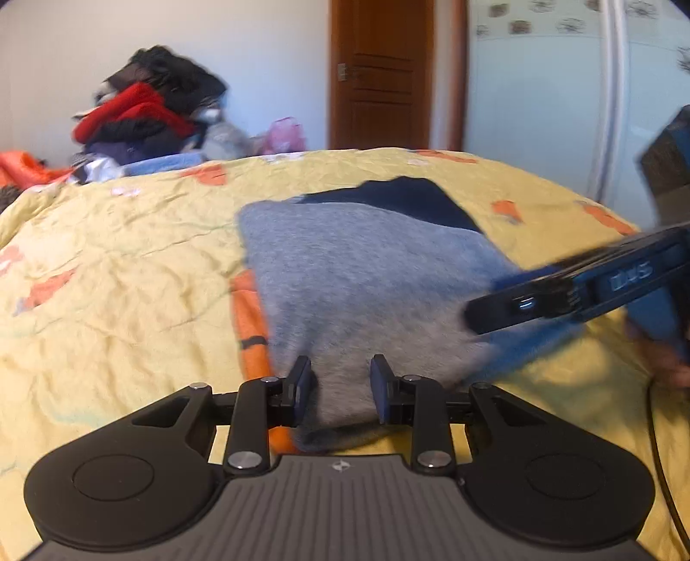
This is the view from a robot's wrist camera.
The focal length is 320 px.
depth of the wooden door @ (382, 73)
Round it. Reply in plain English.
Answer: Judging by eye, the wooden door @ (382, 73) is 2.11 meters from the camera.
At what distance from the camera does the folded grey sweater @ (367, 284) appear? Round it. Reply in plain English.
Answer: In this image, the depth of the folded grey sweater @ (367, 284) is roughly 0.20 meters.
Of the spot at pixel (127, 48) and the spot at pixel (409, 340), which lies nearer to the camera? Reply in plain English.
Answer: When the spot at pixel (127, 48) and the spot at pixel (409, 340) are compared by distance to the camera, the closer is the spot at pixel (409, 340).
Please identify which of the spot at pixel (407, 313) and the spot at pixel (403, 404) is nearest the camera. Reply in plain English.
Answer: Between the spot at pixel (407, 313) and the spot at pixel (403, 404), the one that comes first in depth is the spot at pixel (403, 404).
